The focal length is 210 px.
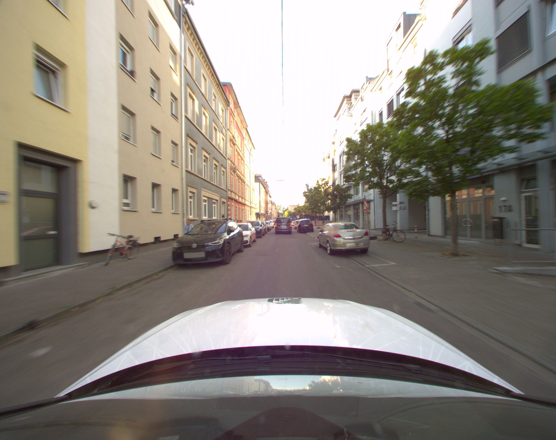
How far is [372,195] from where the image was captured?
2384cm

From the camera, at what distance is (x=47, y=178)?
19.5 ft

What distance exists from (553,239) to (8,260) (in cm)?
1336

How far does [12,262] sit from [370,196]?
2588 cm

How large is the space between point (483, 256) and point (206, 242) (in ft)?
30.5

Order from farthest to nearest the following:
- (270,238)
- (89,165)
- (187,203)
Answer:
(270,238) > (187,203) > (89,165)

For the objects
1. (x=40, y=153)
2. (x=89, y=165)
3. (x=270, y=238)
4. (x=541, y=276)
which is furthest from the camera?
(x=270, y=238)

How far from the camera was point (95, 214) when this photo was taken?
22.9ft

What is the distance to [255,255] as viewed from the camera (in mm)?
9251

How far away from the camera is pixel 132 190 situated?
29.6 ft

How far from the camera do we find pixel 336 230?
896 cm

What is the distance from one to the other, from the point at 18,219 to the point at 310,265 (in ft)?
25.2

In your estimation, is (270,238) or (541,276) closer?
(541,276)

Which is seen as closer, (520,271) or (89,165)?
(520,271)

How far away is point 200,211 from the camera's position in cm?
1630

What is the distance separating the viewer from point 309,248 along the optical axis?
36.5ft

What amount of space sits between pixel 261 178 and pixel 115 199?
182 ft

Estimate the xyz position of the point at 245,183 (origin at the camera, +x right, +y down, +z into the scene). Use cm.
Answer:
(-628, -601, 3605)

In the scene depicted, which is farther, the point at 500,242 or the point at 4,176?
the point at 500,242

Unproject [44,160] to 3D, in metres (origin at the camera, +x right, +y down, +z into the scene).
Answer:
(-6.46, -1.55, 5.66)

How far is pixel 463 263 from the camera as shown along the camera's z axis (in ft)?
20.2

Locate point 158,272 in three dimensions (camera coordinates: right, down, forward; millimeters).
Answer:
(-3827, 1630, 6439)

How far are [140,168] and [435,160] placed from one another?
11338 millimetres
